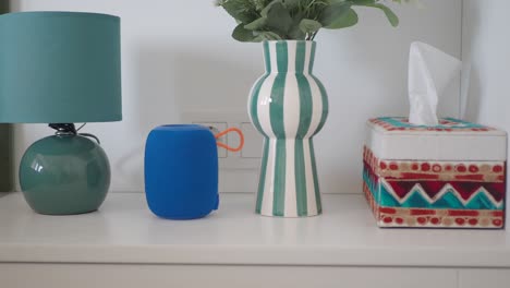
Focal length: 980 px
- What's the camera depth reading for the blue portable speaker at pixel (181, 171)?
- The blue portable speaker at pixel (181, 171) sits about 1.35 meters away.
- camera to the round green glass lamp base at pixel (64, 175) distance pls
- Close to 1.39 meters.
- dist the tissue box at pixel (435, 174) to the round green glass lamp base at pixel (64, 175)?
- Estimated: 0.52 meters.
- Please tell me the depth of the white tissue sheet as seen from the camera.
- It's 1.40 meters away.
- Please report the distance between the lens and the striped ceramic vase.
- It's about 1.37 meters away.
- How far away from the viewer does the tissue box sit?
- I'd say 1.31 meters.
